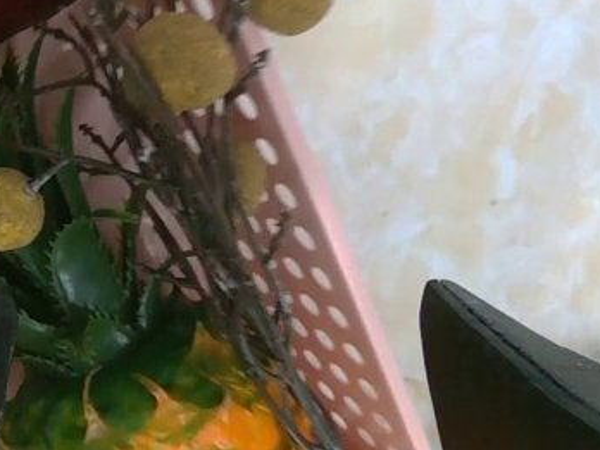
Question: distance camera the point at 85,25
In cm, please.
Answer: 17.7 centimetres

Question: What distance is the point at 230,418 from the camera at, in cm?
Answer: 19.6 centimetres

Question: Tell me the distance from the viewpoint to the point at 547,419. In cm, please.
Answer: 9.6 centimetres

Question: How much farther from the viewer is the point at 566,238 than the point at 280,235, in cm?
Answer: 18.1 centimetres

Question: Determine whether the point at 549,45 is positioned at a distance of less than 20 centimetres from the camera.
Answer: nope

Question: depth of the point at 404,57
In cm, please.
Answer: 32.1 centimetres

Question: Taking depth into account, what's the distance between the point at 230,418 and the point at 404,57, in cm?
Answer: 18.5 centimetres

